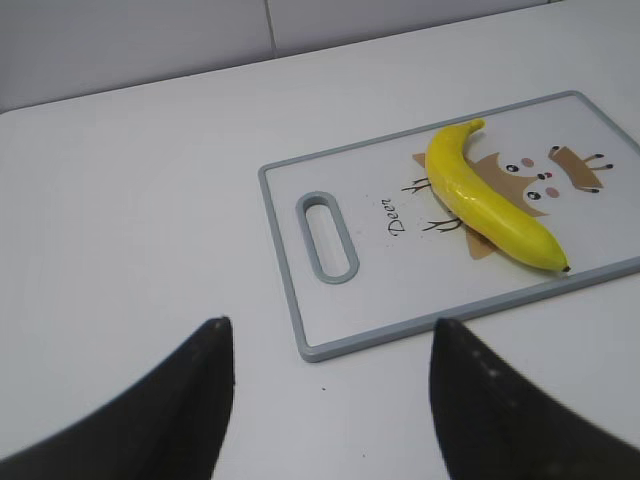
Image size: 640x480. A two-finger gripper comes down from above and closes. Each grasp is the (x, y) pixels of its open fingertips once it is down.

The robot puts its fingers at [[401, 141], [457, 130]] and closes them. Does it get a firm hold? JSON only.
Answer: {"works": false, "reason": "misses"}

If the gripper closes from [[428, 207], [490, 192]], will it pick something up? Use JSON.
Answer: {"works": true}

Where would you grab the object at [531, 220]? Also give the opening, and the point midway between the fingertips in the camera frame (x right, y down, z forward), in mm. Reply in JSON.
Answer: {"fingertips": [[405, 175], [482, 169]], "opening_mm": 73, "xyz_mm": [117, -51, 480]}

